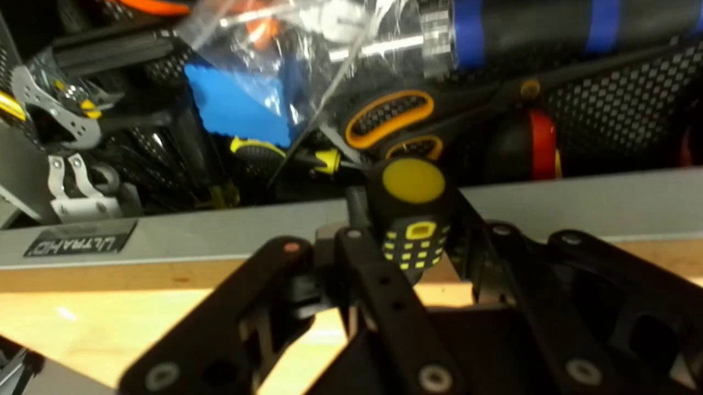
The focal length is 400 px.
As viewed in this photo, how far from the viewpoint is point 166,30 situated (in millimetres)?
216

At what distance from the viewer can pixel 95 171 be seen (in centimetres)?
28.8

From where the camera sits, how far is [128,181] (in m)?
0.303

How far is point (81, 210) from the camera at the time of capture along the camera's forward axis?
0.297 m

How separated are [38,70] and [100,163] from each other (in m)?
0.071

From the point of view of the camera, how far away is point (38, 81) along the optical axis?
0.241 meters

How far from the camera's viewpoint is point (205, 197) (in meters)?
0.307

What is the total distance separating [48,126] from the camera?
261mm

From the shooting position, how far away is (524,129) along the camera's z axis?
0.720 ft

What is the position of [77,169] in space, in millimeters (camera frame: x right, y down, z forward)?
(-194, -20, 283)

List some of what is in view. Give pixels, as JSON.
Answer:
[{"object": "screwdriver", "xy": [415, 216]}]

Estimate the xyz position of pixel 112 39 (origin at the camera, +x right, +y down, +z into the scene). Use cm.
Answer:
(-13.3, -8.8, 22.2)

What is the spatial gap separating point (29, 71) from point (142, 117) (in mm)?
69
